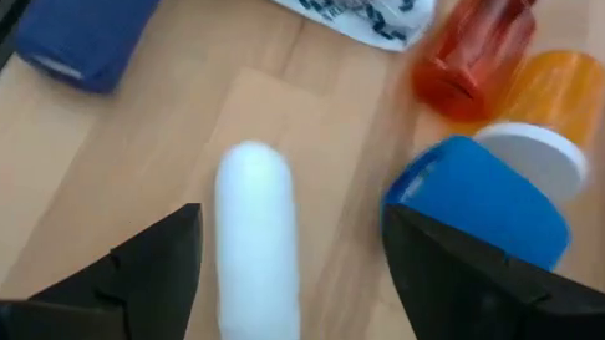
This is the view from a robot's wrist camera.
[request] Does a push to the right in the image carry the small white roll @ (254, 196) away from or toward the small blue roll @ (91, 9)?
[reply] Away from.
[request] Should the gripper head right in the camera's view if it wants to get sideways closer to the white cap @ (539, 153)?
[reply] Yes.
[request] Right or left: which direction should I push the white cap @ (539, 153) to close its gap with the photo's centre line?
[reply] Left.
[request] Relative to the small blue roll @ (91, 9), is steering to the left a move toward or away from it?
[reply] Toward.
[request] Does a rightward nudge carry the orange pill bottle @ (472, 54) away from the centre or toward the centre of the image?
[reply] Away from the centre.
